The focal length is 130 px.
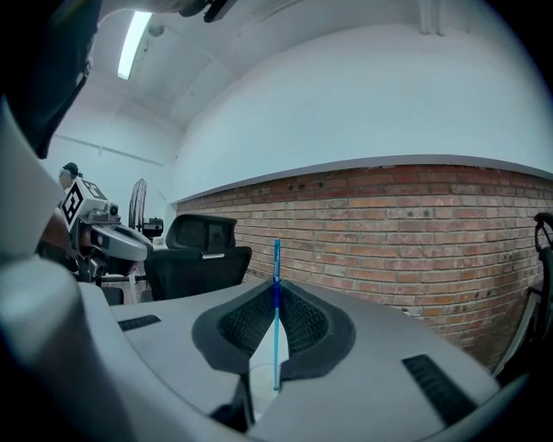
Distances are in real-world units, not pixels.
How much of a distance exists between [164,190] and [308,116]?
2.720m

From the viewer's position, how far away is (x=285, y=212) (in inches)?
32.65

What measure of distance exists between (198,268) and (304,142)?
80.3 cm

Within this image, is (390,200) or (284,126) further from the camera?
(284,126)

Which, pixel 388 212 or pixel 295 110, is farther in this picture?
pixel 295 110

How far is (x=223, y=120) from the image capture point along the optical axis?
121.7 cm

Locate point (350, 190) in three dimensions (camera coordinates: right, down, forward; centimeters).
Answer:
(38.4, -14.9, 62.6)

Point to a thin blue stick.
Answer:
(277,321)

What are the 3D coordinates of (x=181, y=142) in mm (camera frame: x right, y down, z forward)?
(-2025, -1618, 2193)

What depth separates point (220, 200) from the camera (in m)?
1.258

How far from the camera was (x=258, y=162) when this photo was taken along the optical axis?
0.817 metres

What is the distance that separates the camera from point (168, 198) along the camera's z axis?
2.085 metres

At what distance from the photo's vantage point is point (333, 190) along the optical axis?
678mm

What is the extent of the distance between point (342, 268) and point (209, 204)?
55.63 inches

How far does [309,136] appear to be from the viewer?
0.632 meters

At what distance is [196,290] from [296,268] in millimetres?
544

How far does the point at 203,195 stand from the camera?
4.525ft

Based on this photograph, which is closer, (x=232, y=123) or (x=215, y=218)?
(x=215, y=218)
